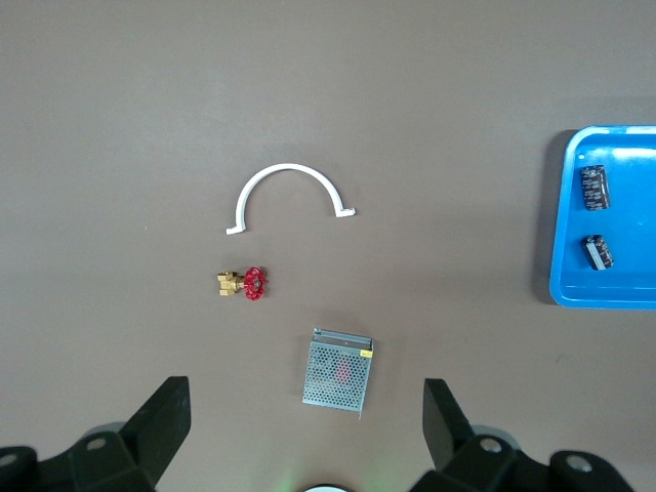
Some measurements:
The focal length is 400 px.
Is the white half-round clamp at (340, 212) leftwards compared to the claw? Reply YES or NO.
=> NO
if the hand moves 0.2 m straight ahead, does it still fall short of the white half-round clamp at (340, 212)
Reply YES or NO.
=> YES
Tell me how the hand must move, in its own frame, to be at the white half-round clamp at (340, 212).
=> right by 0.024 m, then up by 0.080 m, then forward by 0.438 m
